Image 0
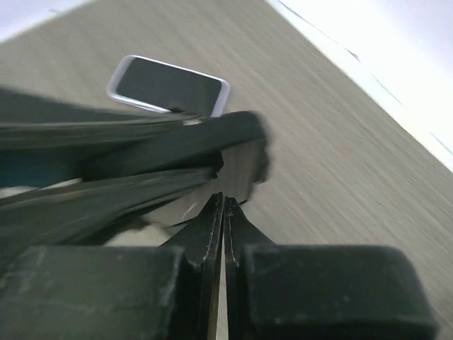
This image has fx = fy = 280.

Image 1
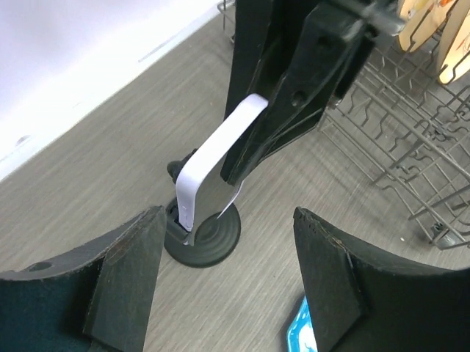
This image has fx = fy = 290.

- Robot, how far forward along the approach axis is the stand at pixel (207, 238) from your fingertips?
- 10.7 centimeters
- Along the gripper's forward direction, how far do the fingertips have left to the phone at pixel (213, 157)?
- 1.7 centimeters
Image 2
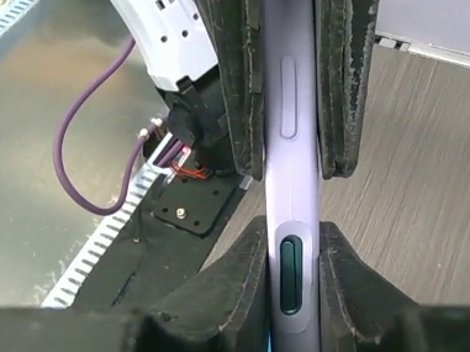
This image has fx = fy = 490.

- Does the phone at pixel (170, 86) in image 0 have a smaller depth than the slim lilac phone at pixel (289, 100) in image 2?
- no
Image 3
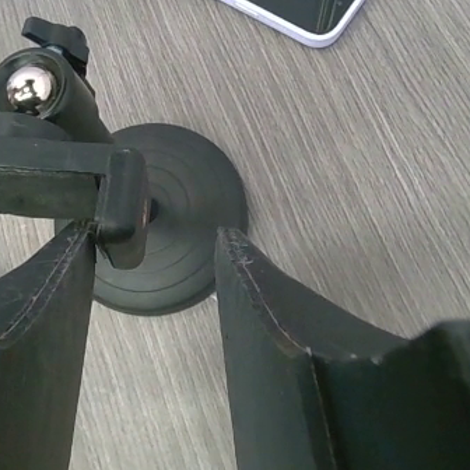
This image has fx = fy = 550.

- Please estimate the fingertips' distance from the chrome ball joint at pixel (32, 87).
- 5.5 centimeters
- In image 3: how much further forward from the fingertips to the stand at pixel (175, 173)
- 11.7 centimeters
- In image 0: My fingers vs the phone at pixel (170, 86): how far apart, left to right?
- 7.7 centimeters to the left
